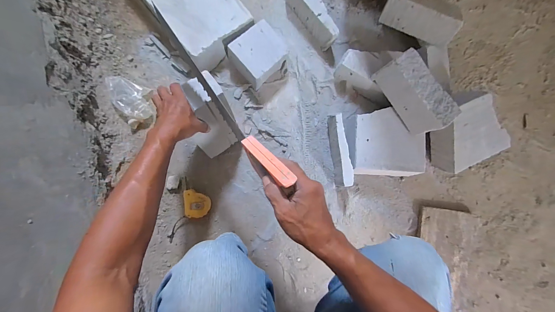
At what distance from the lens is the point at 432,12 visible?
2.039ft

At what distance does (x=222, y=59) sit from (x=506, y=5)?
0.97 metres

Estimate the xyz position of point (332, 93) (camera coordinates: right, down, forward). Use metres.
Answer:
(0.168, -0.188, 0.718)

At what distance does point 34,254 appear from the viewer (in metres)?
0.33

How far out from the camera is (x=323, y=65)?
71.8cm

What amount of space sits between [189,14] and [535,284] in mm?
1279

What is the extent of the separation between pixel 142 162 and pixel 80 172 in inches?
8.30

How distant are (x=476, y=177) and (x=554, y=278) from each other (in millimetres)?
379

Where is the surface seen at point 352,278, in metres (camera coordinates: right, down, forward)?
(0.093, 0.152, 0.294)

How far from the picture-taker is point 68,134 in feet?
1.49

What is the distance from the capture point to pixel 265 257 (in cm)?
68.0

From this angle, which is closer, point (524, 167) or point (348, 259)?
point (348, 259)

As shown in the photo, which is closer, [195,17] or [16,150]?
[16,150]

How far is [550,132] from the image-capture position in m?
0.78

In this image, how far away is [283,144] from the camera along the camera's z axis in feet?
2.26

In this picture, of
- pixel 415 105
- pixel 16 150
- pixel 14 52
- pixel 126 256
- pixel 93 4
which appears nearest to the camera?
pixel 126 256

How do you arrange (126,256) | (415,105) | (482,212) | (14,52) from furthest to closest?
(482,212) → (415,105) → (14,52) → (126,256)

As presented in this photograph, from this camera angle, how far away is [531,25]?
0.80 m

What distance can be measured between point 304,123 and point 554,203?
0.82 meters

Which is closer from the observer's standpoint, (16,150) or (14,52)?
(16,150)

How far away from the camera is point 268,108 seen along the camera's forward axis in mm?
699

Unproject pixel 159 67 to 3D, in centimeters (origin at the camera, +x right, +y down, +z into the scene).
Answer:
(-33.6, -25.2, 67.8)

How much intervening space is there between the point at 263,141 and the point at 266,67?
0.20 m
